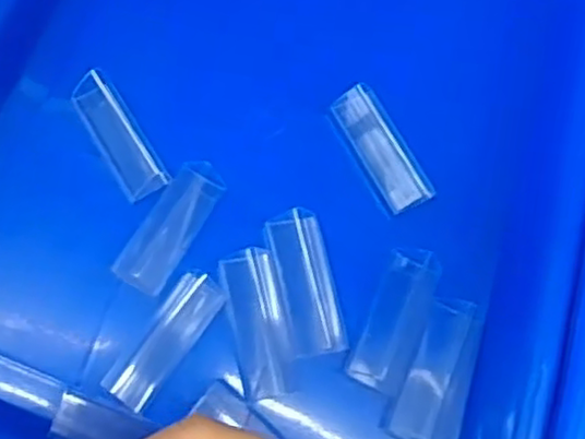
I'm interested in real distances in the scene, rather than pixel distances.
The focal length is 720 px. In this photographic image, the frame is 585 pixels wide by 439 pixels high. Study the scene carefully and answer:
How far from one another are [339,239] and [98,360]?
106 mm

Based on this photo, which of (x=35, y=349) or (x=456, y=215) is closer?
(x=35, y=349)

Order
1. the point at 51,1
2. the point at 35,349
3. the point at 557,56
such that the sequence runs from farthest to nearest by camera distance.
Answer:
the point at 557,56
the point at 51,1
the point at 35,349

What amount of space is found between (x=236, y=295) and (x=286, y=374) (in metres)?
0.034

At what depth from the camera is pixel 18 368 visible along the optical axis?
26.0cm

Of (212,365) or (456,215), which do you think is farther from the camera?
(456,215)

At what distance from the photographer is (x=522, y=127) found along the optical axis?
31.8cm

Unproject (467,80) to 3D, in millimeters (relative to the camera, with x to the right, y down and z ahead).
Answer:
(76, -63, 335)

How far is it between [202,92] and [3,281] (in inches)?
4.78

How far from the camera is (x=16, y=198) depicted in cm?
28.1

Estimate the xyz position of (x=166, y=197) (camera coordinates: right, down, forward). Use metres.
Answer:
(-0.051, -0.009, 0.285)

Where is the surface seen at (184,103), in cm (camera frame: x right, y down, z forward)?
(-4.8, -5.2, 31.6)

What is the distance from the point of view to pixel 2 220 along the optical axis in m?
0.277

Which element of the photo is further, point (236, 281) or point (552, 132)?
point (552, 132)

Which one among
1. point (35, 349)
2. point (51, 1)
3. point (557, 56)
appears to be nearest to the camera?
point (35, 349)

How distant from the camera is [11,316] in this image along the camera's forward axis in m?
0.265

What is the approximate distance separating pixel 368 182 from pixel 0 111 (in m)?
0.156

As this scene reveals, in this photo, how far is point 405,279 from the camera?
295 millimetres

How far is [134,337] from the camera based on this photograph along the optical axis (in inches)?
10.53

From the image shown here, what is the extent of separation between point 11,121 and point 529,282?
0.212m

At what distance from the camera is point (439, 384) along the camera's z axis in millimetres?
283

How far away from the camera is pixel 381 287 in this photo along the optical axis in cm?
29.3

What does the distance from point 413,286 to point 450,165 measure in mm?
57
